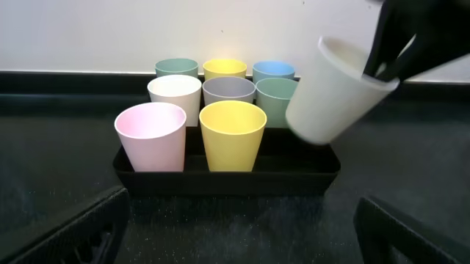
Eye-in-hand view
Starting at the white cup seen at x=336, y=94 in the picture, which direction, right or left, leads horizontally to the yellow cup seen at x=232, y=119?
[A] left [B] right

A

From the middle of the image, which direction, left or right, should a sideways sweep go so that it reaches the border having never met the white cup seen at x=336, y=94?
[A] left [B] right

A

If the yellow cup seen at x=232, y=119 were knocked directly away from the pink cup seen at x=149, y=124, would it slide toward the right or left edge of the picture?
[A] right [B] left

A

Suppose the lens is sharp at the distance of the white cup seen at x=336, y=94. Is the yellow cup seen at x=232, y=119 blurry from being in front of the focus or behind the focus?
[A] in front of the focus [B] behind the focus

B

